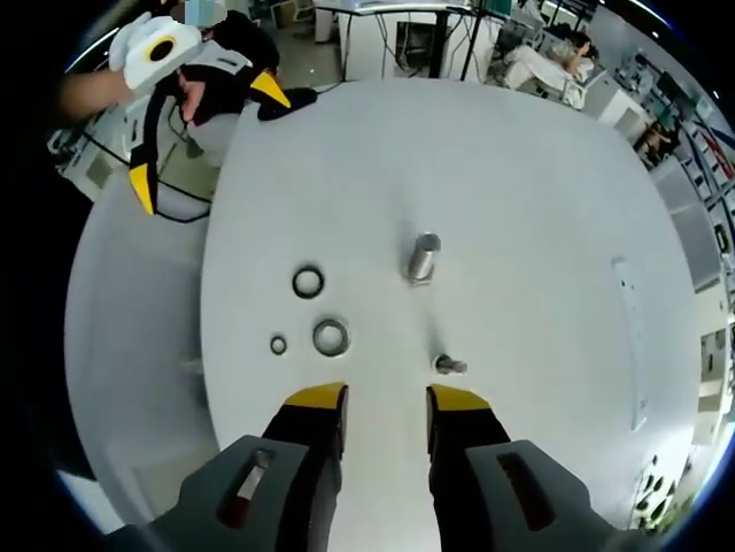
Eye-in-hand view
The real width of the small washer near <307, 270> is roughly 3 centimetres.
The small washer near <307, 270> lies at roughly 24 centimetres from the camera.
